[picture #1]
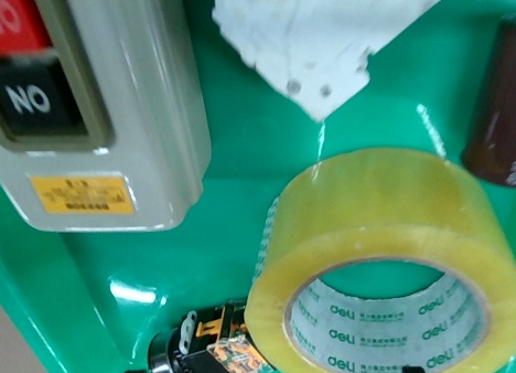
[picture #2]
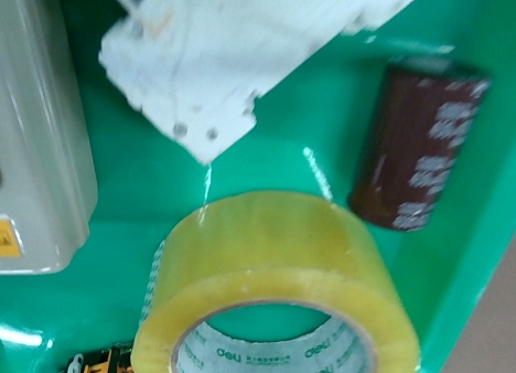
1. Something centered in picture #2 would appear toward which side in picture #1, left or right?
Right
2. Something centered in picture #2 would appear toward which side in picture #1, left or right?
Right
